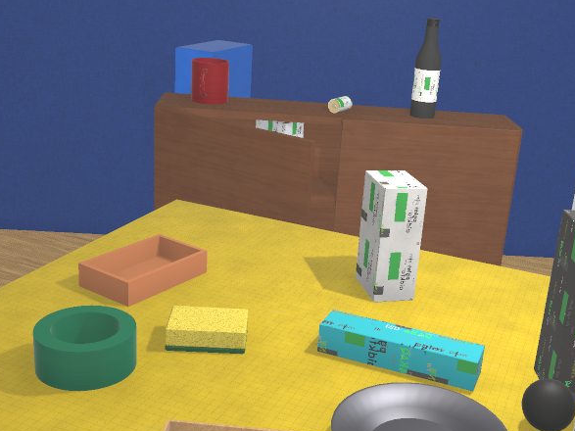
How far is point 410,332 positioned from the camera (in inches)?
37.45

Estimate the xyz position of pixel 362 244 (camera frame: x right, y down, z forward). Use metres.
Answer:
(0.112, 0.043, 1.154)

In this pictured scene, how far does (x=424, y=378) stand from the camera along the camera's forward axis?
0.923 metres

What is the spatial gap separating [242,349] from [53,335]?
218 mm

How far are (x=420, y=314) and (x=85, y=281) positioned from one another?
467 millimetres

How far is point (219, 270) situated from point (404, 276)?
27.9 cm

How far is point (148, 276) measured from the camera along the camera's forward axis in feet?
3.536

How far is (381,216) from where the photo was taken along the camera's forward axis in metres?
1.075

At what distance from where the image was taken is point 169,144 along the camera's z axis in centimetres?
178.9

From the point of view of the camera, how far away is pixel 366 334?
941 millimetres

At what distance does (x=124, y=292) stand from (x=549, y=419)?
561 mm

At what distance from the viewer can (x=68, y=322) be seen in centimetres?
93.0

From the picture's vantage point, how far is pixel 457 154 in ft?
5.976

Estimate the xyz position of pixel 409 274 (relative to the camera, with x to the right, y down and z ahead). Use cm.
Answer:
(17.5, 8.5, 111.2)
